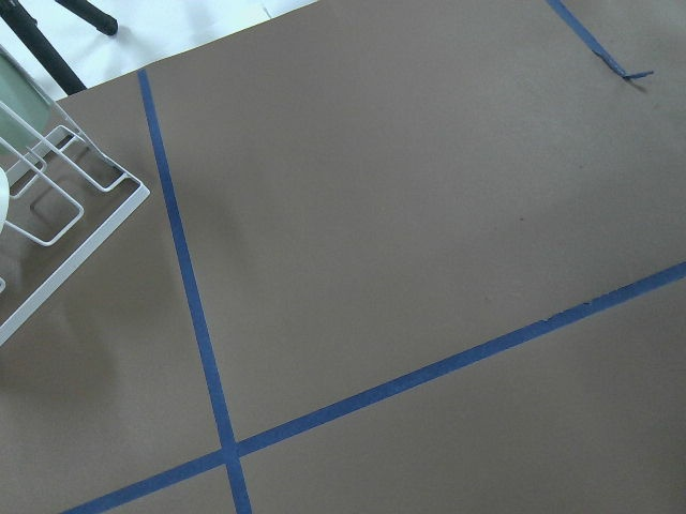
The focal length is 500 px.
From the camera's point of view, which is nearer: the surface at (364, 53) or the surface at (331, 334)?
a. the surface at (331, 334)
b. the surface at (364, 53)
a
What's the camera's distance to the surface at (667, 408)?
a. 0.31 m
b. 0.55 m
a
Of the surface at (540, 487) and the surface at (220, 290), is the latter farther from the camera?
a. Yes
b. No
a
